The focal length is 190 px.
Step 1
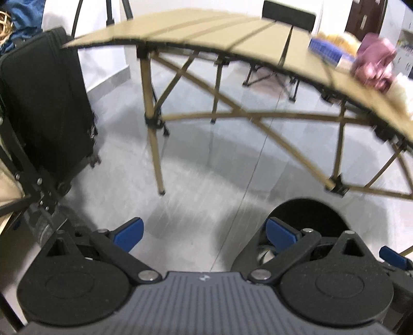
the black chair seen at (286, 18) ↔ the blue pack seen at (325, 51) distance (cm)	111
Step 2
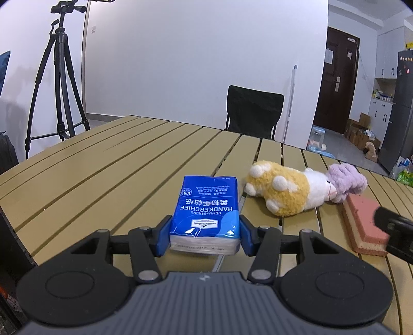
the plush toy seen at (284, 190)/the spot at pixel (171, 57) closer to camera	plush toy seen at (284, 190)
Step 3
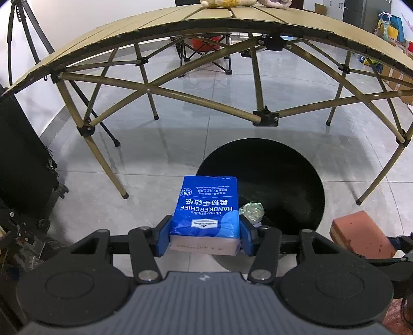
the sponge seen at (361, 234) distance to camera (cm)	19
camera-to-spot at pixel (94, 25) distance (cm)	133
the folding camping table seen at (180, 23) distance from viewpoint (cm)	16
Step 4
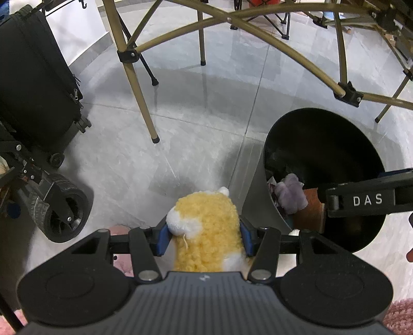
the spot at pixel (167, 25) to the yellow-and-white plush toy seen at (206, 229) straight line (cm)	133
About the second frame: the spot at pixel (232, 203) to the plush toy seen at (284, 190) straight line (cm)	10
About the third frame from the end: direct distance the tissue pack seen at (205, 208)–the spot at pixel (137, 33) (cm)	222
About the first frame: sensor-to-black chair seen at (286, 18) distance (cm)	87
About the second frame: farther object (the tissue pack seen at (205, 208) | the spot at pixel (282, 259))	spot at pixel (282, 259)
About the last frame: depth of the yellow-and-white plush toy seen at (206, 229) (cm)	12
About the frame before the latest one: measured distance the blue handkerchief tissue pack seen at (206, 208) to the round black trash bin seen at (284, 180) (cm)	29
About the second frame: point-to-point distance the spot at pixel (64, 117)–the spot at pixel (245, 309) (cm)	107
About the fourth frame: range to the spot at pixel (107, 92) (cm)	70
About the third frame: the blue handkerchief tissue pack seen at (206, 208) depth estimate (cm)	15
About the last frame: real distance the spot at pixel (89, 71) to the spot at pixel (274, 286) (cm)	116
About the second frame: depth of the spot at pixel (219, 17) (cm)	129
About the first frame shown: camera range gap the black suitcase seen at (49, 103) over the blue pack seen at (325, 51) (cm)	16
